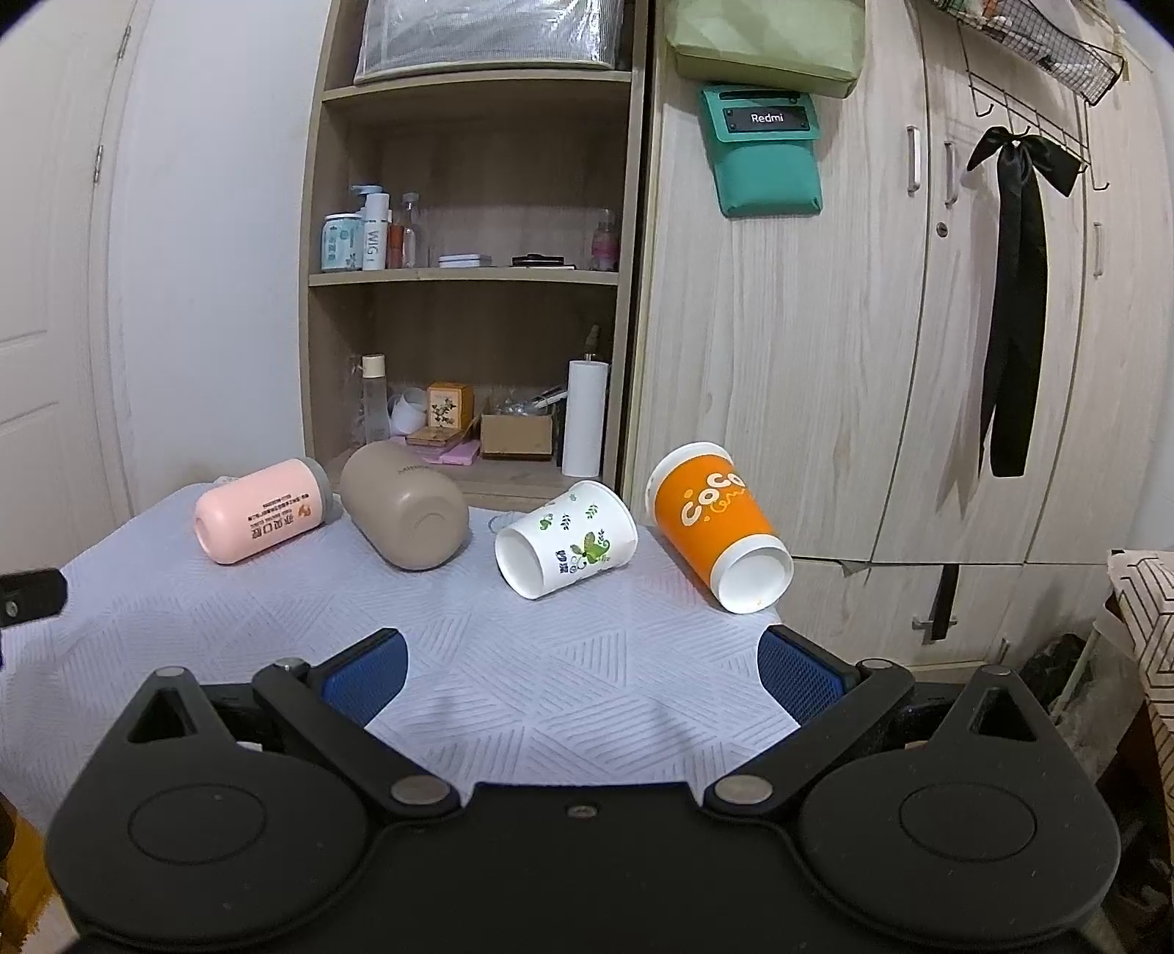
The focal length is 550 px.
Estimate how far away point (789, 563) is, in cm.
36.1
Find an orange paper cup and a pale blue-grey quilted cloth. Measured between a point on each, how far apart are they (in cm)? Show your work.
Orange paper cup: at (698, 501), depth ~ 40.1 cm
Pale blue-grey quilted cloth: at (621, 677), depth ~ 30.1 cm
Offset across the image ~ 12.0 cm
Depth offset = 40.1 - 30.1 = 10.0 cm
Distance = sqrt(offset across the image**2 + depth offset**2) = sqrt(12.0**2 + 10.0**2) = 15.6 cm
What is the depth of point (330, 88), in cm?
57.6
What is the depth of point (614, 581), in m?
0.402
